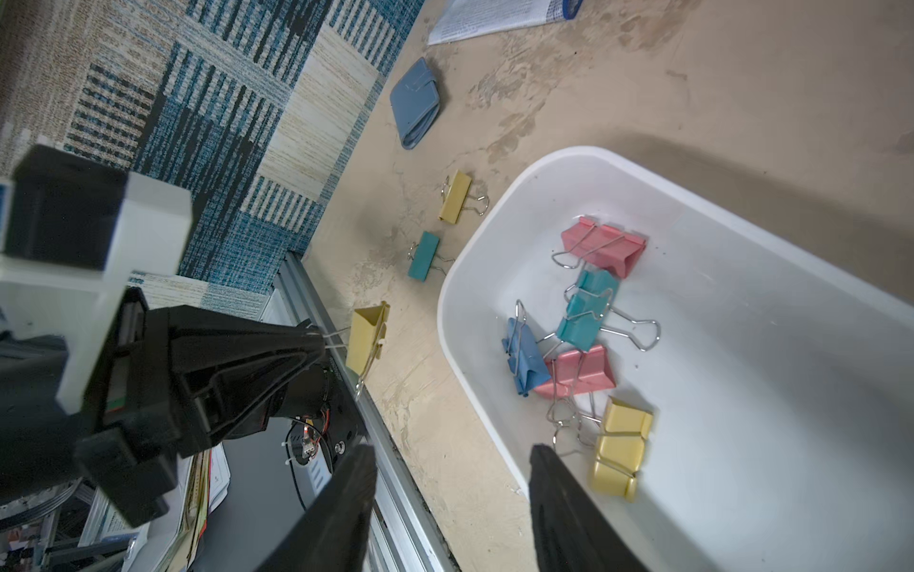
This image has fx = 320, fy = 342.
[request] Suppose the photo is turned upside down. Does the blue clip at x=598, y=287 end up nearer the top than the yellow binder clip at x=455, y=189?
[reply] Yes
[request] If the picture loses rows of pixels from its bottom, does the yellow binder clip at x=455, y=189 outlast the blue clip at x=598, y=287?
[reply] Yes
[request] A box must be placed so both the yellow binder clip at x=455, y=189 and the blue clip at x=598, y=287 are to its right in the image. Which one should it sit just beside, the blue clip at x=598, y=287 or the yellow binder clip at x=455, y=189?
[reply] The yellow binder clip
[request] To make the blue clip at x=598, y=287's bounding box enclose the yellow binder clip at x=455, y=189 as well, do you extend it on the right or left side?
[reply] Left
